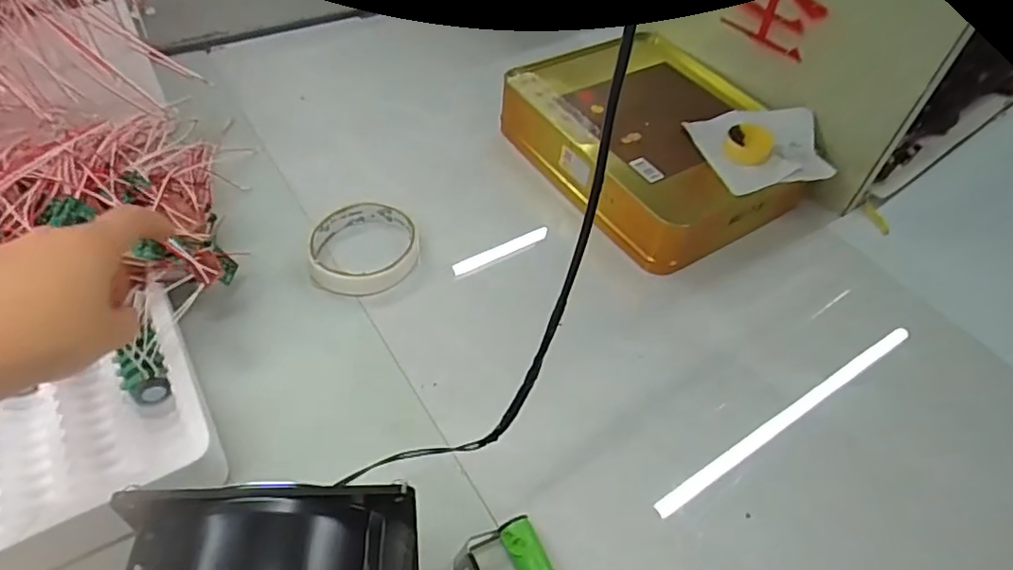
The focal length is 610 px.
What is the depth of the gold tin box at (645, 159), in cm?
56.5
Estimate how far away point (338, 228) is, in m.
0.468
